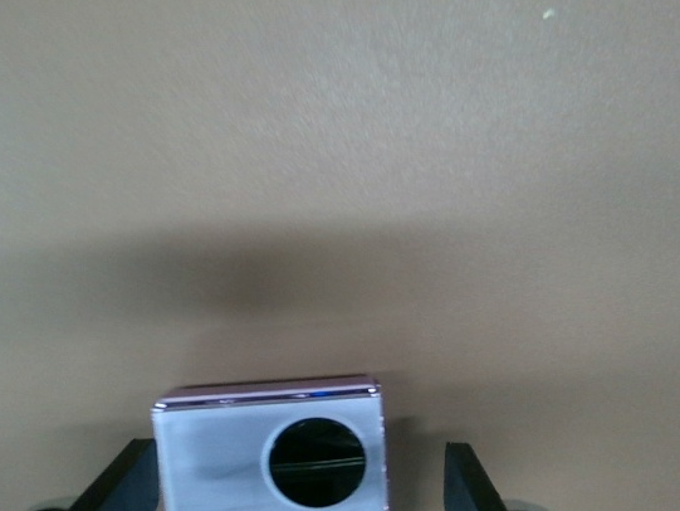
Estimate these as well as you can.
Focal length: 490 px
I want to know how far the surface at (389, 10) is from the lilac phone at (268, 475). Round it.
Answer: I'd say 0.15 metres.
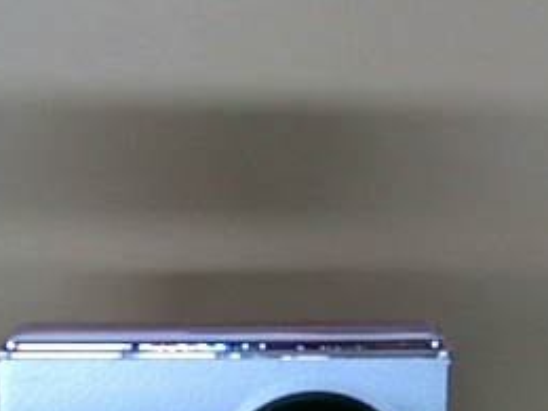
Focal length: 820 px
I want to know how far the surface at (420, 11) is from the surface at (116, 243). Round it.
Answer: I'd say 0.10 metres.
